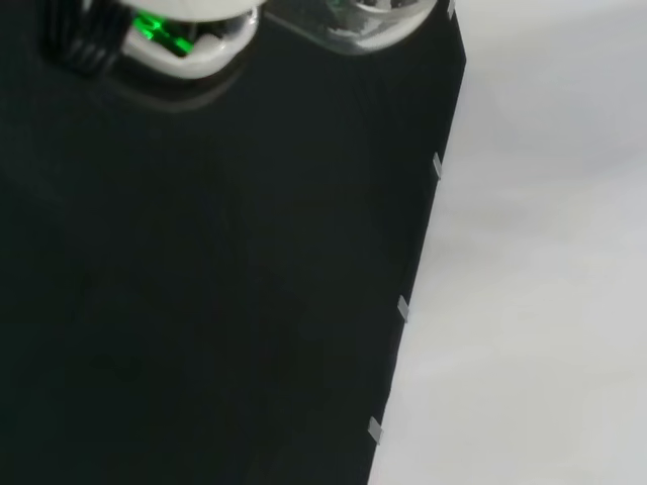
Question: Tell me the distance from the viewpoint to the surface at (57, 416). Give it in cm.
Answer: It's about 34.0 cm away.

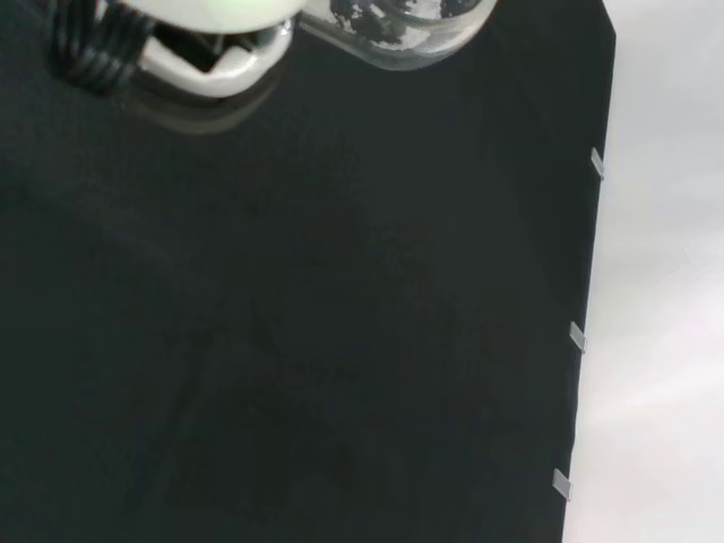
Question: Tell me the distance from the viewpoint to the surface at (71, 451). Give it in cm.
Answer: It's about 29.8 cm away.

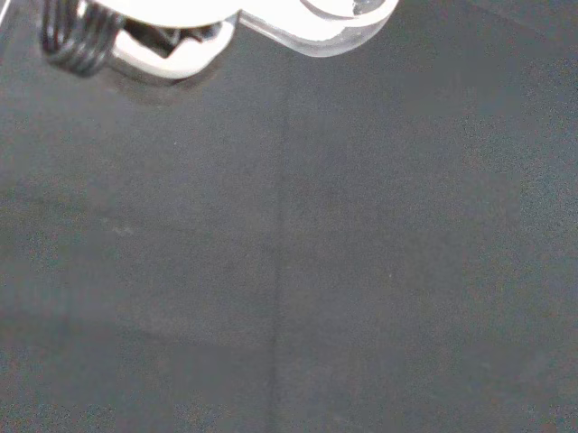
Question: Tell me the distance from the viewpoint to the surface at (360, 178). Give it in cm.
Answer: It's about 43.2 cm away.

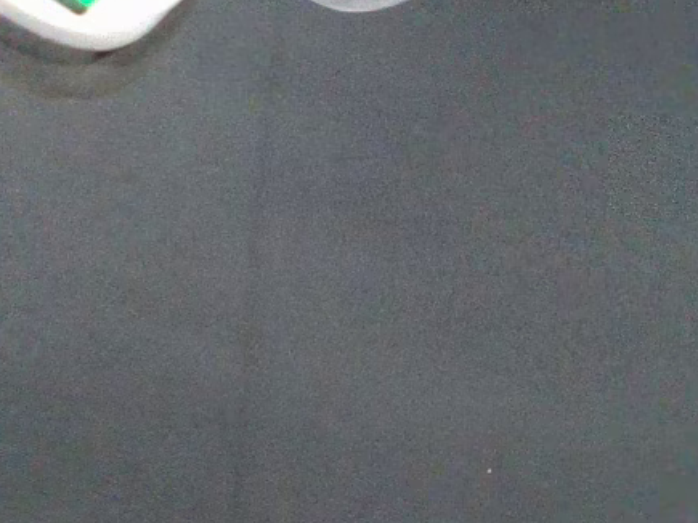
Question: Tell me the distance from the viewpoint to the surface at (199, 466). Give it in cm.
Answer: It's about 29.1 cm away.

